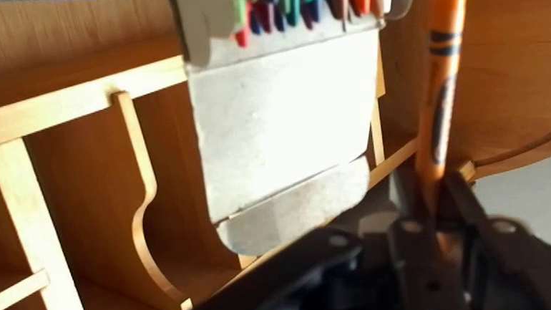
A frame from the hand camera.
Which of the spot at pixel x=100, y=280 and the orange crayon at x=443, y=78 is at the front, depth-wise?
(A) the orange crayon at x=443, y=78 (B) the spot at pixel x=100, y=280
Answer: A
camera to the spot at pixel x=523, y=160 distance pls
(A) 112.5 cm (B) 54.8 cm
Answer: B
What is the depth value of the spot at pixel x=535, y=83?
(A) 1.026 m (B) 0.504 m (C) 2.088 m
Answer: B
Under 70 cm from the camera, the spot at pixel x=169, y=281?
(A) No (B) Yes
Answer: B
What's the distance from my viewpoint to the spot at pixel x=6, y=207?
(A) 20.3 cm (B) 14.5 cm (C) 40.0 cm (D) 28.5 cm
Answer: D
